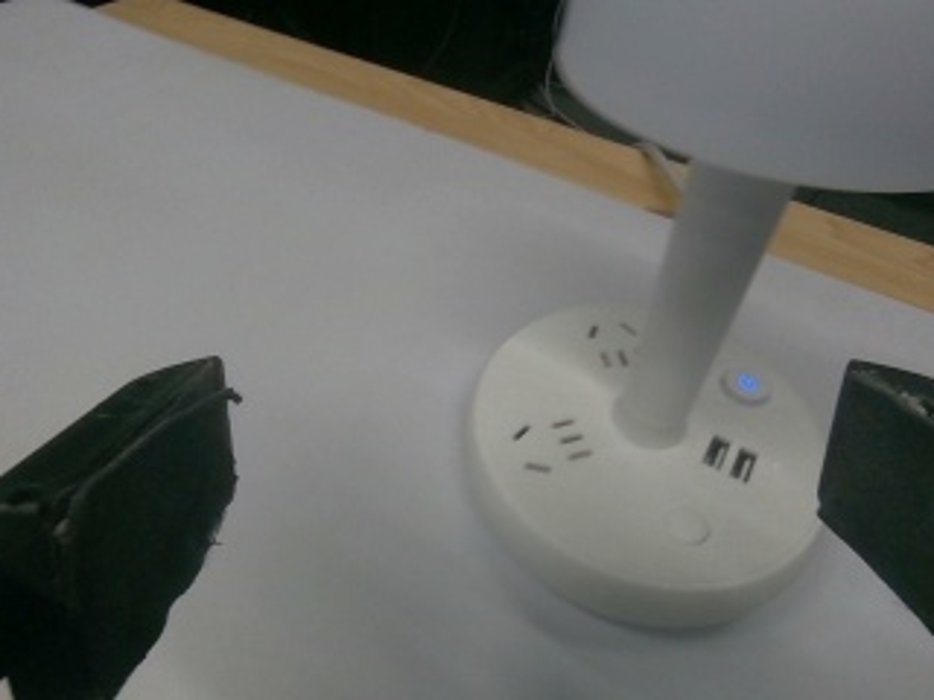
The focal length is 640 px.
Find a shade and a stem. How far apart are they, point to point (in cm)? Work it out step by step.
Shade: pixel (821, 80), depth ≈ 9.5 cm
Stem: pixel (701, 293), depth ≈ 15.8 cm
Offset in the image plane ≈ 2.7 cm
Depth offset = 15.8 − 9.5 = 6.3 cm
Total distance = √(offset in the image plane² + depth offset²) = √(2.7² + 6.3²) = 6.9 cm
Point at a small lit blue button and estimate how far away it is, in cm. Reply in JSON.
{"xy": [745, 386], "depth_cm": 21.7}
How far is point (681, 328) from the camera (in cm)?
16.8
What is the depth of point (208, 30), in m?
0.52
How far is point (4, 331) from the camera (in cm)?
26.2
